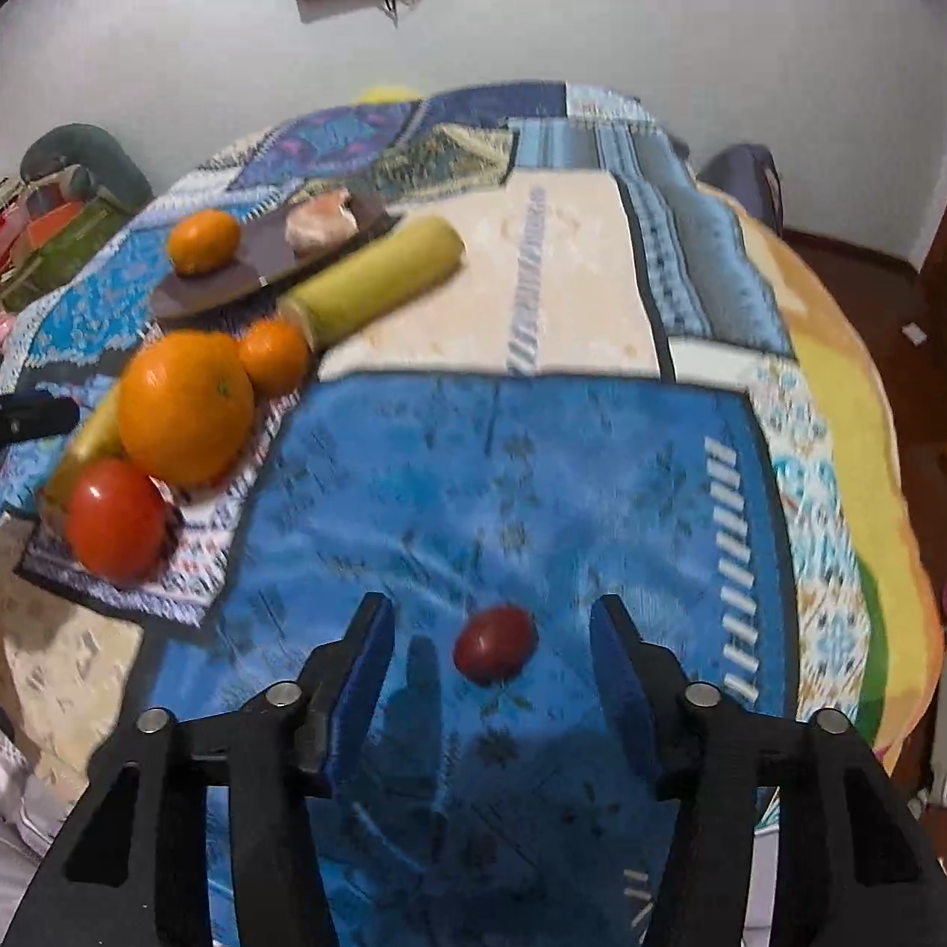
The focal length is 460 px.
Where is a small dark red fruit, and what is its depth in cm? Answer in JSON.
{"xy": [494, 642], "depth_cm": 13.0}
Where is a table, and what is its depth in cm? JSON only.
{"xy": [845, 419], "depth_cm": 18.8}
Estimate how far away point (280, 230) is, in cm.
30.9
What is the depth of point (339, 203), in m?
0.282
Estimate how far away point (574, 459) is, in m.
0.172
